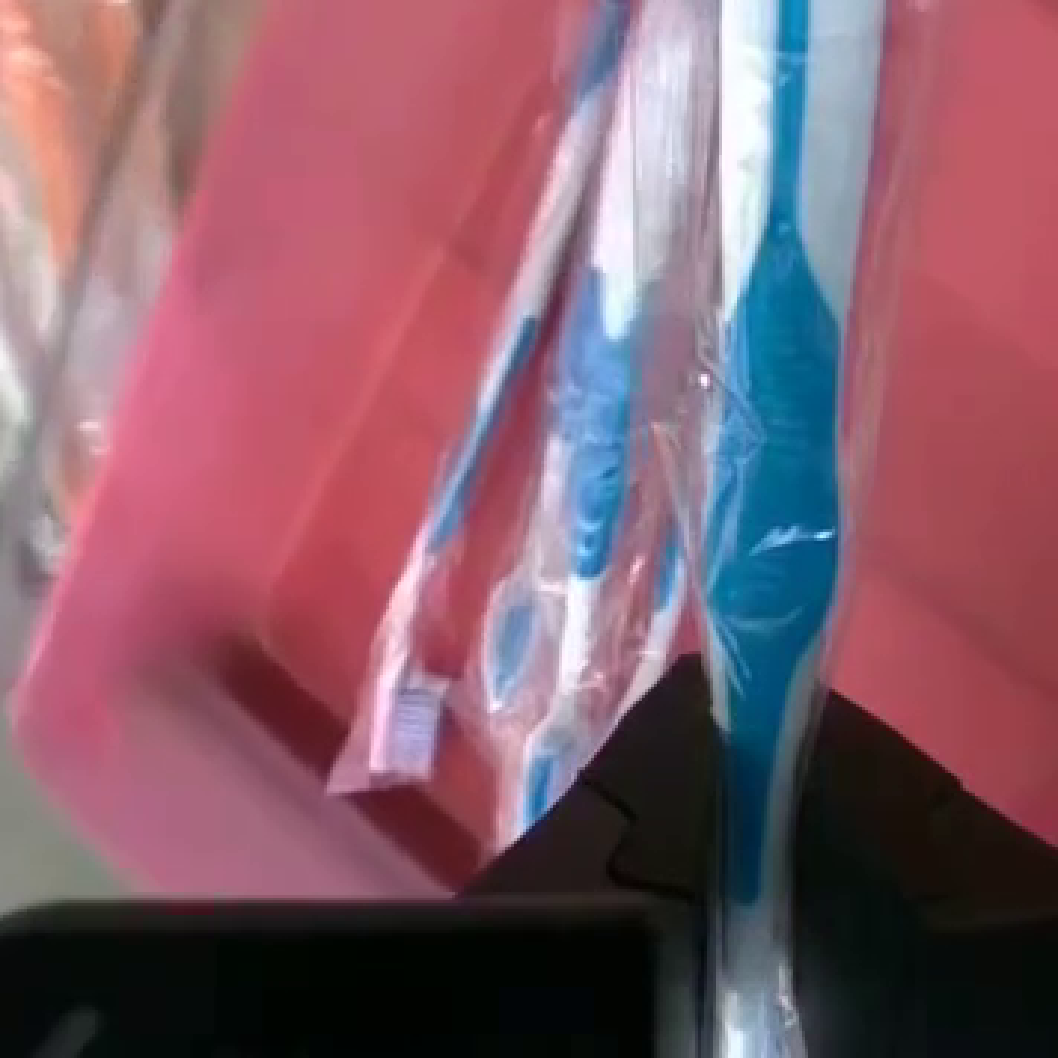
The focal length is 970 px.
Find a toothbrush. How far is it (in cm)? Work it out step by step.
Location: (797, 105)
Edge pixels: (702, 519), (842, 524)
Size in pixels = sqrt((842 - 702)**2 + (524 - 519)**2) = 140 px
Actual size ~ 1.2 cm
Distance from the camera = focal length * actual size / size in pixels = 970 * 1.2 / 140 = 8.3 cm
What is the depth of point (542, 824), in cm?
6.9
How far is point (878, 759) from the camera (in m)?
0.080
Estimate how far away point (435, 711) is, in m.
0.232
